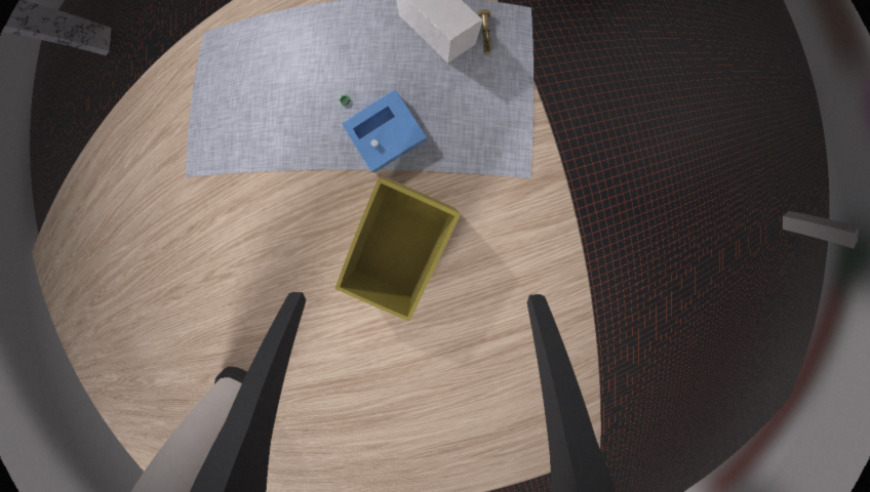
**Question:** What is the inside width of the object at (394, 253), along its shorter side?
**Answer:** About 6.6 cm

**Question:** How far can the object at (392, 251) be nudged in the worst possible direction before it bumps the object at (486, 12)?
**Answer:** About 16.1 cm

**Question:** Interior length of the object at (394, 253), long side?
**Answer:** About 9.8 cm

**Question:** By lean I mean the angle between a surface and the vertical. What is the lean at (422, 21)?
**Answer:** About 1°

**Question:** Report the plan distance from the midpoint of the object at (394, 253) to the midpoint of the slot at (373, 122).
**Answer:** About 12.0 cm

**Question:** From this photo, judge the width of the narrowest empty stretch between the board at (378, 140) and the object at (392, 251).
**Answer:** About 1.3 cm

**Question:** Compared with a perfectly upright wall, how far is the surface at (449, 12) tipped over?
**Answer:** About 90°

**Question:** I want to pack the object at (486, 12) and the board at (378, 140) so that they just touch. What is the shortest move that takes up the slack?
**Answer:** About 9.9 cm

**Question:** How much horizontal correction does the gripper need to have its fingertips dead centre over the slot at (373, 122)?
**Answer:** About 11.0 cm

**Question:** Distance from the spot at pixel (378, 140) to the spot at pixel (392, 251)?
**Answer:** About 11.2 cm

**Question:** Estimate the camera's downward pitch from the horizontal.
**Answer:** About 78°

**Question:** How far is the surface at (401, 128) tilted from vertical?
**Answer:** About 90°

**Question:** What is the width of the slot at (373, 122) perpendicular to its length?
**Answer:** About 1.3 cm

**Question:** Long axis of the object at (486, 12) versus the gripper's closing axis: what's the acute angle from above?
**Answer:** About 89°

